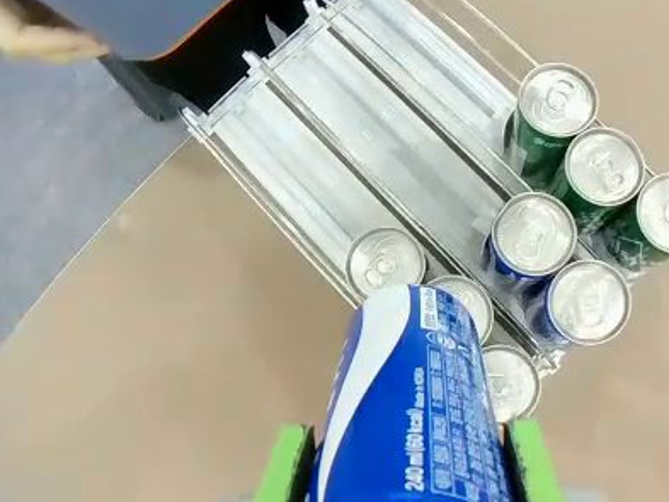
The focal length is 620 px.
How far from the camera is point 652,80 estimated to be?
48.7 cm

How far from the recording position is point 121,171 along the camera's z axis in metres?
1.614

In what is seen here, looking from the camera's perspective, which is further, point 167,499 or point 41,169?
point 41,169

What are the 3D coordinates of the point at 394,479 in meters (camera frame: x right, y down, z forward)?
(0.011, 0.043, 0.109)

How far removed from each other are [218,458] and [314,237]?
0.705ft

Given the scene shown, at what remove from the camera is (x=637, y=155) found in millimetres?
346

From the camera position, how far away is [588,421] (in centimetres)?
46.0

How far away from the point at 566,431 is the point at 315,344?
223mm

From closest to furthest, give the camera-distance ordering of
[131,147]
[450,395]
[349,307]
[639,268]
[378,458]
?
[378,458] → [450,395] → [639,268] → [349,307] → [131,147]

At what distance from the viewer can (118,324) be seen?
1.839 feet

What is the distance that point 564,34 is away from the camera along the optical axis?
1.672 ft

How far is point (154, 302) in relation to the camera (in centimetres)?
55.6

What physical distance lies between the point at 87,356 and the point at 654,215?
0.508 meters

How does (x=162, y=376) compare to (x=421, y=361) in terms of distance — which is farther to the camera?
(x=162, y=376)

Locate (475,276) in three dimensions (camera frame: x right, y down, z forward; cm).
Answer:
(11.5, 2.1, 49.0)

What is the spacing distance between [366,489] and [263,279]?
0.433 metres

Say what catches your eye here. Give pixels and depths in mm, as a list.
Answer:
- can (409, 429): 125 mm

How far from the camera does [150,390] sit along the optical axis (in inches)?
21.41
